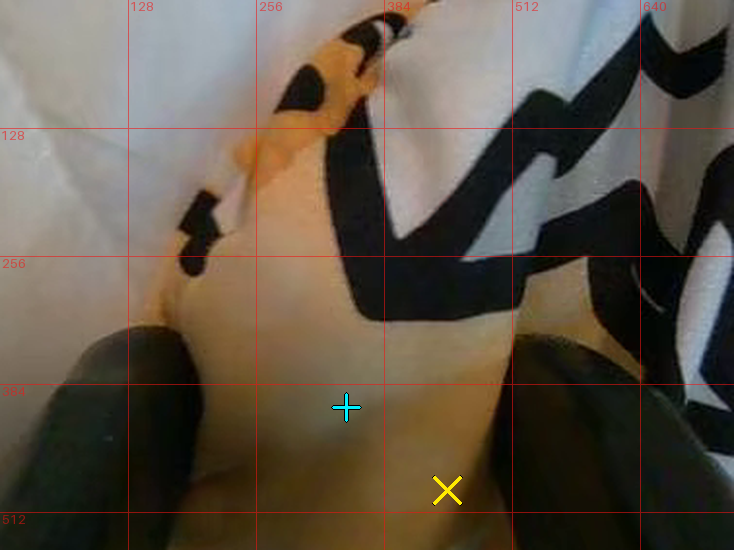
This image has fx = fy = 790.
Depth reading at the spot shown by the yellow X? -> about 9cm
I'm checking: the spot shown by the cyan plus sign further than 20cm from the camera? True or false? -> false
